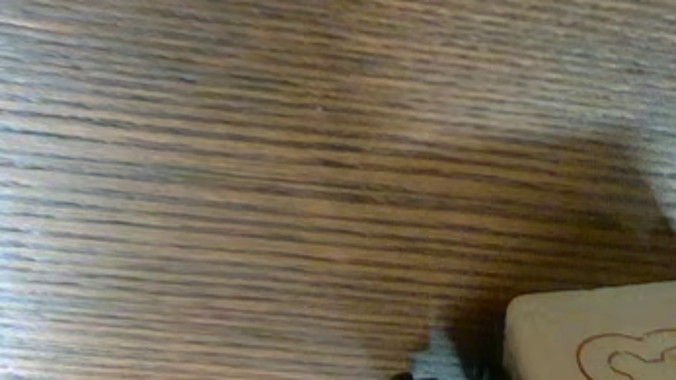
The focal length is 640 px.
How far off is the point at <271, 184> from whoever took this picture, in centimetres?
around 8 centimetres
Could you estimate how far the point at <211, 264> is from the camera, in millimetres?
around 88 millimetres
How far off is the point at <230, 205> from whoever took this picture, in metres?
around 0.08 metres
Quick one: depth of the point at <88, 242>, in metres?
around 0.09 metres
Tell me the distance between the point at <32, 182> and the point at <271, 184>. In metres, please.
around 0.03 metres
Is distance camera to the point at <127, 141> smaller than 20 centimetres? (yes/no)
yes
